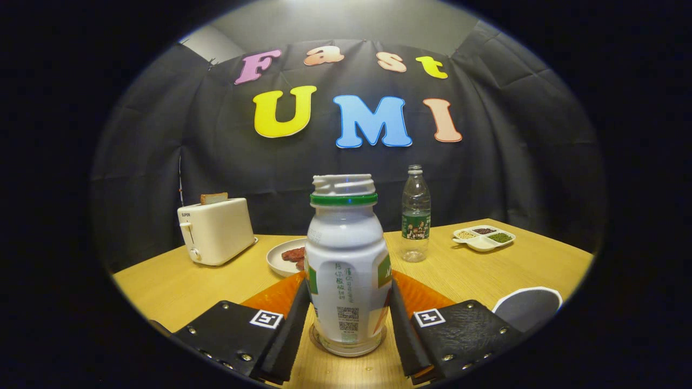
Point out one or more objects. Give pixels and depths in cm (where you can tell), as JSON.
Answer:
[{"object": "light wooden table", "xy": [162, 286]}, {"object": "clear plastic water bottle", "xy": [415, 216]}, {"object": "white compartment dish", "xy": [483, 237], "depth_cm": 37.1}, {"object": "white round plate", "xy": [277, 260], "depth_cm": 32.6}, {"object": "orange mat", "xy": [279, 294], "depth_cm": 9.2}, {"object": "cream two-slot toaster", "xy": [216, 231], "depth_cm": 28.7}]

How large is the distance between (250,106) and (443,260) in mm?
944

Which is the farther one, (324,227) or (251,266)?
(251,266)

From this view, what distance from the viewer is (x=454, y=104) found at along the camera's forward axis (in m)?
0.672

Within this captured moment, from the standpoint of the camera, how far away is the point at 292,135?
618mm

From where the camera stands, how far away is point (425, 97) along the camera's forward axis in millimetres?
658

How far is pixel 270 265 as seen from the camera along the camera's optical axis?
0.915ft

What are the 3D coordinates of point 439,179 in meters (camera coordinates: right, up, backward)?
(0.377, 0.110, -0.688)

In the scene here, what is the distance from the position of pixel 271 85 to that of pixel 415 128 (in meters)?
0.697

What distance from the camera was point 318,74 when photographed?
1.985 feet

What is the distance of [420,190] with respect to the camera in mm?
338

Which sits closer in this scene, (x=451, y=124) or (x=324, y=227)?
(x=324, y=227)

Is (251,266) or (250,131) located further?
(250,131)

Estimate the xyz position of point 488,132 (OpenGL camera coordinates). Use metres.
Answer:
(0.760, 0.443, -0.690)

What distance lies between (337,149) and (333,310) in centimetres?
62.5

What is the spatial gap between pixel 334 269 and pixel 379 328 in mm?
83

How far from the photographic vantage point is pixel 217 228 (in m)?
0.291

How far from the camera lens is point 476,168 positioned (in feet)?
2.311
